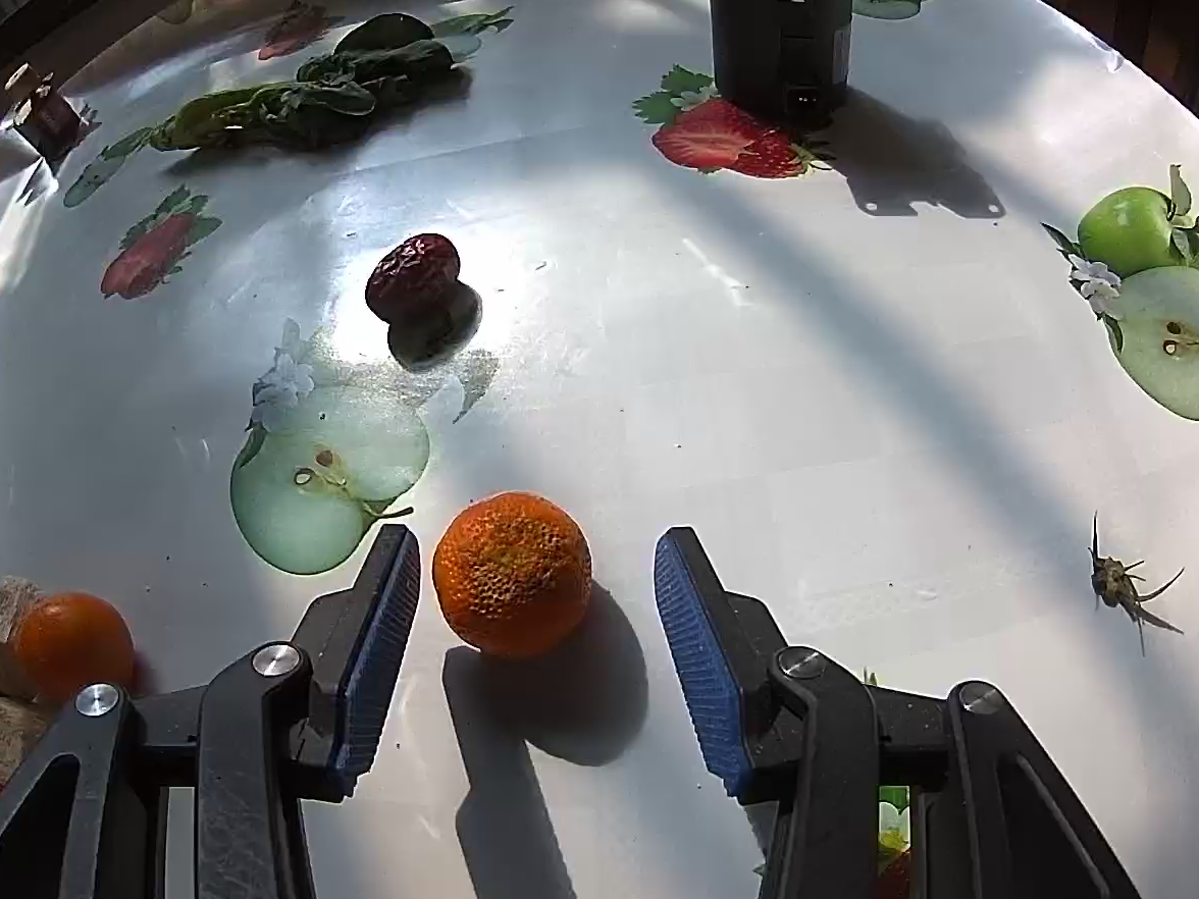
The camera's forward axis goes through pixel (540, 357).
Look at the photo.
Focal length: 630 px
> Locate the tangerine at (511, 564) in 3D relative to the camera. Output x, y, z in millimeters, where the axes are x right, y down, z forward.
(-4, 33, 108)
